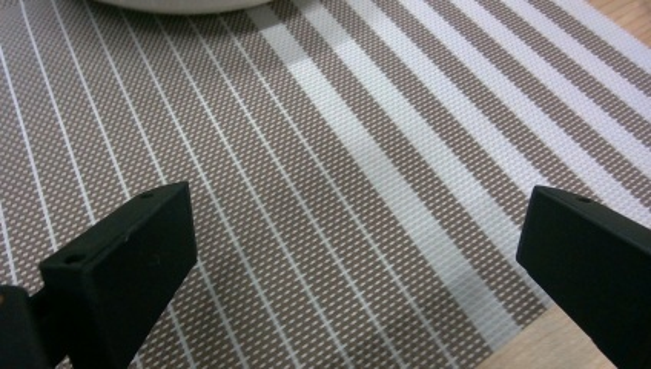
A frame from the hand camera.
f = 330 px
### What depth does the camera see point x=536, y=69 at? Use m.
0.146 m

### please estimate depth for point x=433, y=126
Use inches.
5.2 in

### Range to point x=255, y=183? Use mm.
118 mm

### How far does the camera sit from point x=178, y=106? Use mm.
132 mm

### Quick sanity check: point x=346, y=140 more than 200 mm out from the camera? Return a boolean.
False

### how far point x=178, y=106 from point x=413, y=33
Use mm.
109 mm

